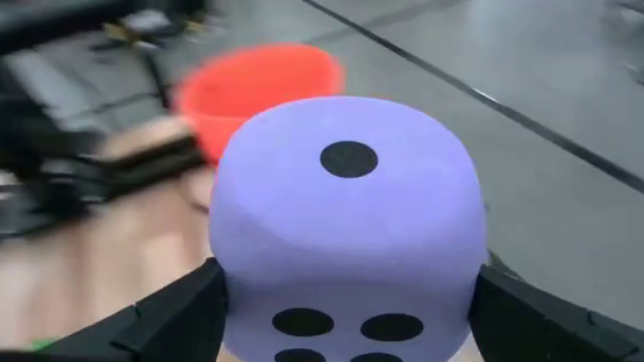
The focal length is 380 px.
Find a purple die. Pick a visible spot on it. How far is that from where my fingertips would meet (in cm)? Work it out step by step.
Where the fingertips would meet: at (349, 276), depth ≈ 10.9 cm
Purple die: at (349, 246), depth ≈ 8.9 cm
Ahead = object depth − fingertip depth = 8.9 − 10.9 = -2.0 cm
Right of the fingertips ≈ -0.2 cm
Down from the fingertips ≈ -1.0 cm
Straight-line distance = √(ahead² + right² + down²) = √((-2.0)² + (-0.2)² + (-1.0)²) = 2.2 cm
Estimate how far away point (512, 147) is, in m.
1.86
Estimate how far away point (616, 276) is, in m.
1.31
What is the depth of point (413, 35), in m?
2.92
